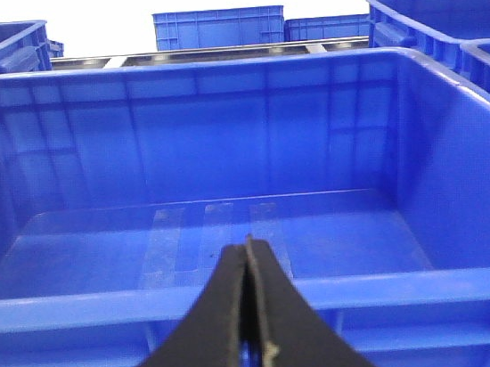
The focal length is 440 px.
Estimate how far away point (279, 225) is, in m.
0.441
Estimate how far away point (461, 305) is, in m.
0.169
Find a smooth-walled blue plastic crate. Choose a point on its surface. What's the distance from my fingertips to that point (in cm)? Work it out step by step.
Where the fingertips would meet: at (246, 275), depth ≈ 11.7 cm
Smooth-walled blue plastic crate: at (253, 25), depth ≈ 135.1 cm
Forward = object depth - fingertip depth = 135.1 - 11.7 = 123.4 cm
Right of the fingertips ≈ 2.9 cm
Down from the fingertips ≈ -43.7 cm
Straight-line distance = √(forward² + right² + down²) = √(123.4² + 2.9² + (-43.7)²) = 130.9 cm
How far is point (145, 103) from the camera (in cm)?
43.5
